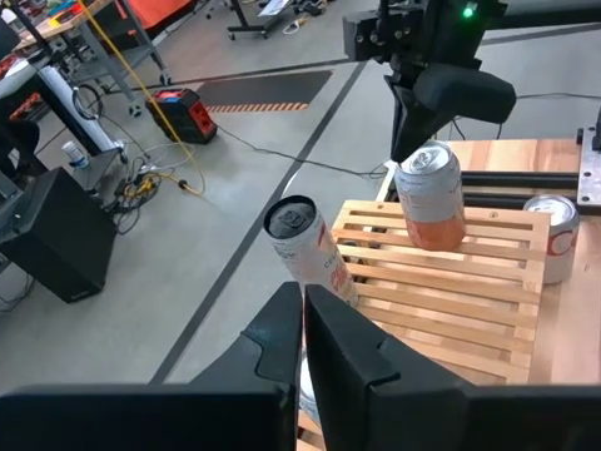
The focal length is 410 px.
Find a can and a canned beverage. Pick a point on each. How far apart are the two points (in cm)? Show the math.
Can: pixel (296, 229), depth ≈ 37.5 cm
Canned beverage: pixel (427, 173), depth ≈ 40.5 cm
Gap across the image ≈ 14.5 cm
Depth gap = 40.5 − 37.5 = 3.0 cm
Distance = √(gap across the image² + depth gap²) = √(14.5² + 3.0²) = 14.8 cm
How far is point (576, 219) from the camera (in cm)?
49.5
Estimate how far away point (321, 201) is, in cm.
217.0
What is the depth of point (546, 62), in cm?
221.7
